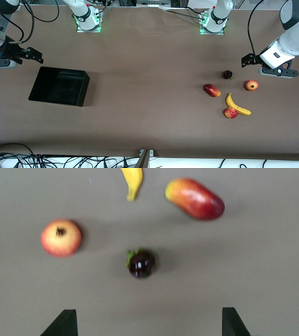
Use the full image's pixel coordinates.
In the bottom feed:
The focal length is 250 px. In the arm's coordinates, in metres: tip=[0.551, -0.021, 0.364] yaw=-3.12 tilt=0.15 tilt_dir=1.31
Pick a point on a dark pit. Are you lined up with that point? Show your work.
Dark pit: pixel (61, 231)
Where the gripper would land: (169, 210)
Error right in the picture ≈ -0.209 m
Error up in the picture ≈ -0.028 m
Picture right, in the arm's axes = (cos(yaw), sin(yaw)) = (cos(-3.12), sin(-3.12)) = (-1.000, -0.022)
Picture up, in the arm's axes = (-sin(yaw), cos(yaw)) = (0.022, -1.000)
Move = error right × picture right + error up × picture up = -0.209 × (-1.000, -0.022) + (-0.028) × (0.022, -1.000) = (0.208, 0.033) m
Target = tip + move = (0.551, -0.021) + (0.208, 0.033) = (0.759, 0.012) m
Distance to move = √(0.208² + 0.033²) = 0.211 m
Lined up (within 0.02 m)? 0.211 ≥ 0.02, so no
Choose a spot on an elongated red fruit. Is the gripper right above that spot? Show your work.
Elongated red fruit: pixel (196, 198)
Where the gripper would land: (169, 210)
Error right in the picture ≈ 0.054 m
Error up in the picture ≈ 0.032 m
Picture right, in the arm's axes = (cos(yaw), sin(yaw)) = (cos(-3.12), sin(-3.12)) = (-1.000, -0.022)
Picture up, in the arm's axes = (-sin(yaw), cos(yaw)) = (0.022, -1.000)
Move = error right × picture right + error up × picture up = 0.054 × (-1.000, -0.022) + 0.032 × (0.022, -1.000) = (-0.053, -0.033) m
Target = tip + move = (0.551, -0.021) + (-0.053, -0.033) = (0.498, -0.054) m
Distance to move = √((-0.053)² + (-0.033)²) = 0.062 m
Lined up (within 0.02 m)? 0.062 ≥ 0.02, so no
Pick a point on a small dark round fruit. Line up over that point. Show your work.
Small dark round fruit: pixel (142, 263)
Where the gripper would land: (169, 210)
Error right in the picture ≈ -0.054 m
Error up in the picture ≈ -0.102 m
Picture right, in the arm's axes = (cos(yaw), sin(yaw)) = (cos(-3.12), sin(-3.12)) = (-1.000, -0.022)
Picture up, in the arm's axes = (-sin(yaw), cos(yaw)) = (0.022, -1.000)
Move = error right × picture right + error up × picture up = -0.054 × (-1.000, -0.022) + (-0.102) × (0.022, -1.000) = (0.052, 0.103) m
Target = tip + move = (0.551, -0.021) + (0.052, 0.103) = (0.603, 0.082) m
Distance to move = √(0.052² + 0.103²) = 0.115 m
Already lined up (within 0.02 m)? 0.115 ≥ 0.02, so no
